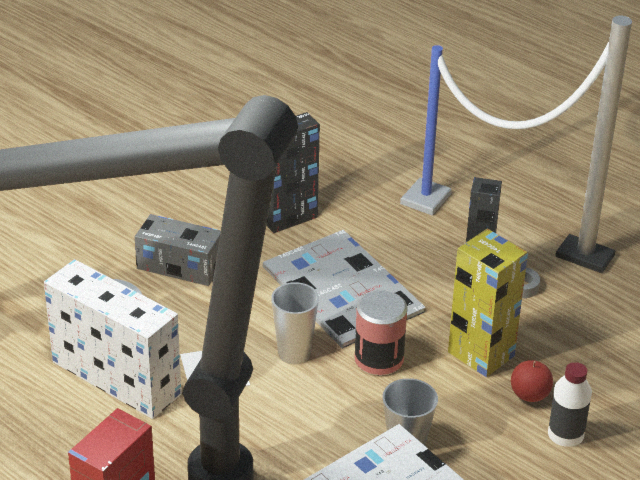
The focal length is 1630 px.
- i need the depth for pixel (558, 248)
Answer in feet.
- approximately 8.7 feet
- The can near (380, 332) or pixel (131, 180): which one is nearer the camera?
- the can near (380, 332)
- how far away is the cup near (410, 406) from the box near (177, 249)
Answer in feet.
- approximately 1.6 feet
